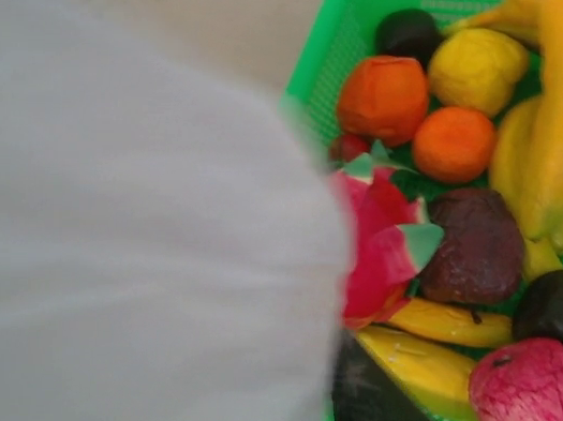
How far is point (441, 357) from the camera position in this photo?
279 millimetres

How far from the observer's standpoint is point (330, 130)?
14.08 inches

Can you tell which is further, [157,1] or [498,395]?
[157,1]

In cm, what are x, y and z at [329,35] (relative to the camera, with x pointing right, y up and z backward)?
(3.8, 13.7, -33.0)

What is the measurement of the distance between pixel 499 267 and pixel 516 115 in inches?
5.26

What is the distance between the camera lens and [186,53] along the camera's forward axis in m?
0.49

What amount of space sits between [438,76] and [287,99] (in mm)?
126

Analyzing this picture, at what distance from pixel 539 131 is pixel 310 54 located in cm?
16.5

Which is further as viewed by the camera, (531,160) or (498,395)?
(531,160)

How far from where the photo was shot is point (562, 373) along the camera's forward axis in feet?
0.71

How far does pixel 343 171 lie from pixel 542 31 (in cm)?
16.7

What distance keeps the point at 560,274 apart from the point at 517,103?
0.492 feet

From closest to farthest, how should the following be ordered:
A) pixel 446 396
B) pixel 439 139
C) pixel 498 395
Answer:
pixel 498 395 < pixel 446 396 < pixel 439 139

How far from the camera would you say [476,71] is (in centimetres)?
32.1

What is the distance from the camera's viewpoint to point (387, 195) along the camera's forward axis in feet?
0.83

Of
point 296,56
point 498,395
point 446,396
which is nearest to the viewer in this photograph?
point 498,395

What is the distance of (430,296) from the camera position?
29.1 cm

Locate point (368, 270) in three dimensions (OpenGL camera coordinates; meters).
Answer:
(0.045, -0.031, -0.224)

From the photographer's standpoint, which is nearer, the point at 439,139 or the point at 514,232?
the point at 514,232

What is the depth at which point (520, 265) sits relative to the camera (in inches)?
10.53

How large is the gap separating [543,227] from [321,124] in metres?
0.17

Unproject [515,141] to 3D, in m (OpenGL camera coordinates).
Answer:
(0.173, 0.051, -0.318)

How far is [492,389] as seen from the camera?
22.6cm
